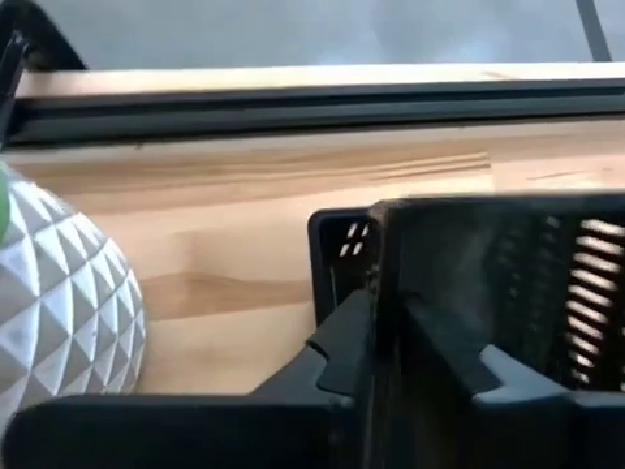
depth from camera for the spot at x=138, y=133
Round it. Reply in plain English. Roughly 0.24 m from the viewpoint.
how much farther is the white-potted green plant at x=24, y=327 compared to the spot at x=331, y=379
Round it. Reply in plain English. Just about 0.05 m.
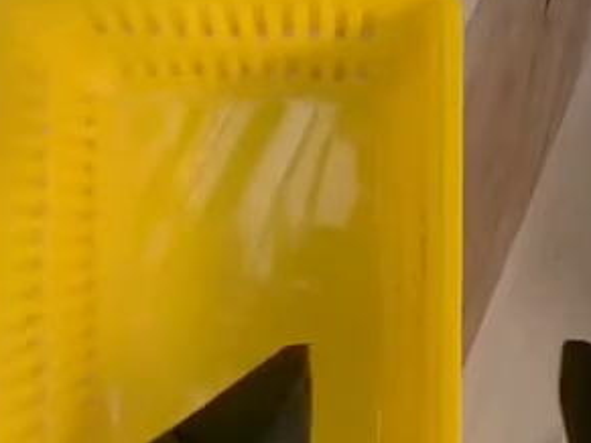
depth from camera for the yellow basket at x=206, y=196
Round it. Reply in plain English. Roughly 0.23 m from the viewpoint.
how much farther is the spot at x=482, y=137 compared to the spot at x=250, y=441
Round it. Reply in plain English. Just about 0.15 m.
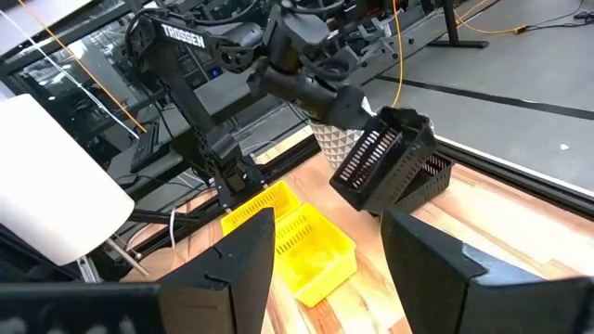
depth from camera for the spot at x=79, y=86
Round it. Reply in plain English. Roughly 3.23 m from the viewpoint.
how much farther is the spot at x=561, y=64 compared to the spot at x=15, y=181
Round it. Reply in plain English. Just about 1.71 m.
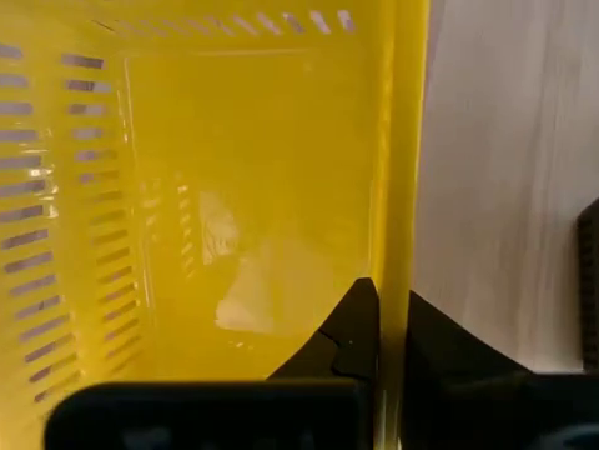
depth from camera for the spot at x=461, y=350
Round it. Reply in plain English. Roughly 0.06 m from the viewpoint.
